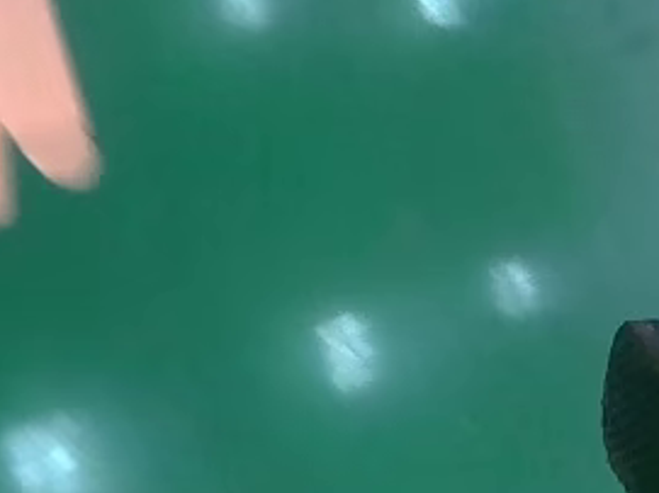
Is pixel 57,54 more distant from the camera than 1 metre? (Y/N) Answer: N
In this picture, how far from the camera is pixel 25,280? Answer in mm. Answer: ~565 millimetres
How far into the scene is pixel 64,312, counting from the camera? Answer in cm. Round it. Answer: ~58 centimetres
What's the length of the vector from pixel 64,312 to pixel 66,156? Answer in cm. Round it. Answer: ~9 centimetres
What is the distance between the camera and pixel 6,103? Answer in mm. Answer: ~538 millimetres
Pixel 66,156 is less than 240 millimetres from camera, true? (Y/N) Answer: N
